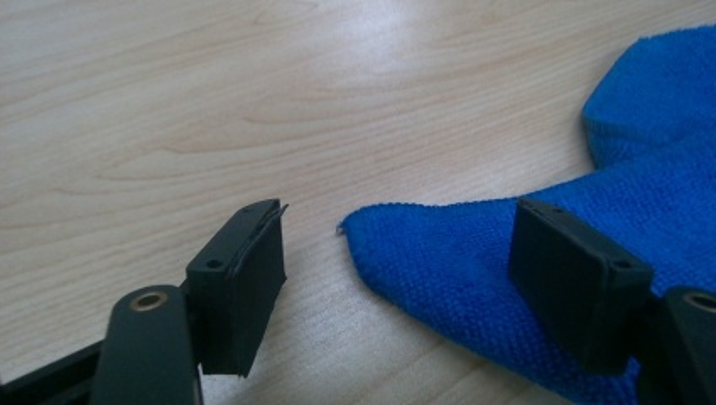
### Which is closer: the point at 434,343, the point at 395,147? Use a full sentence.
Of the point at 434,343 and the point at 395,147, the one in front from the camera's view is the point at 434,343.

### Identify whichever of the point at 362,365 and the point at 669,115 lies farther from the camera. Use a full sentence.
Comparing how far the point at 362,365 and the point at 669,115 are from the camera, the farther is the point at 669,115.

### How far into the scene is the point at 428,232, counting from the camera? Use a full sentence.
The point at 428,232 has a depth from the camera of 108 millimetres.

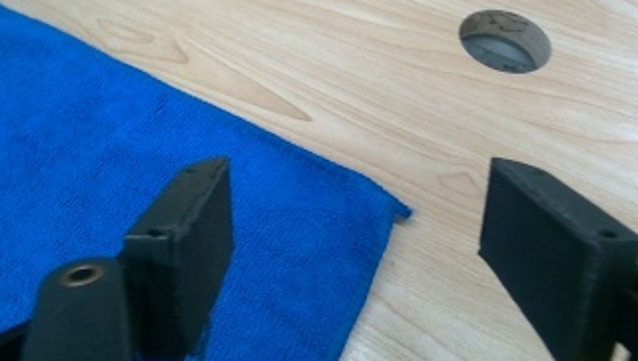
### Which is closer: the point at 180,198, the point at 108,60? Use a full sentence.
Of the point at 180,198 and the point at 108,60, the one in front from the camera's view is the point at 180,198.

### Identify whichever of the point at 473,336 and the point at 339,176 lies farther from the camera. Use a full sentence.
Comparing how far the point at 473,336 and the point at 339,176 are from the camera, the farther is the point at 339,176.

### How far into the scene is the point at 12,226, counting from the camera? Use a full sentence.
The point at 12,226 has a depth from the camera of 167 millimetres.

